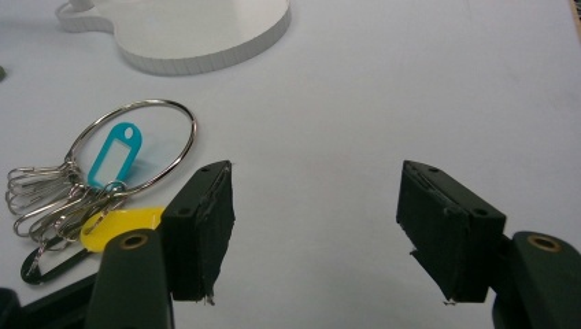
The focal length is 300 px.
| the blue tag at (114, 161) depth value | 17.8 centimetres |
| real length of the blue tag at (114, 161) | 4.3 centimetres |
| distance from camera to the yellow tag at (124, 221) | 15.9 centimetres |
